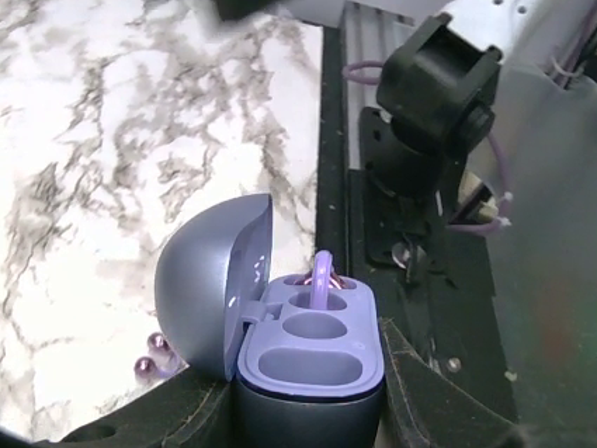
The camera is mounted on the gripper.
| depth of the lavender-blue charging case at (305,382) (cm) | 9.9 |
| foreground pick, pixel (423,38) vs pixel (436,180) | pixel (423,38) |
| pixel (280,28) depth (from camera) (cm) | 64.0 |
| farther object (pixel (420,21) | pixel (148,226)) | pixel (420,21) |
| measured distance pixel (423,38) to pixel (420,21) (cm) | 34.7 |
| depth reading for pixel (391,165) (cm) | 47.0 |
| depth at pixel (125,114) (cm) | 49.1 |
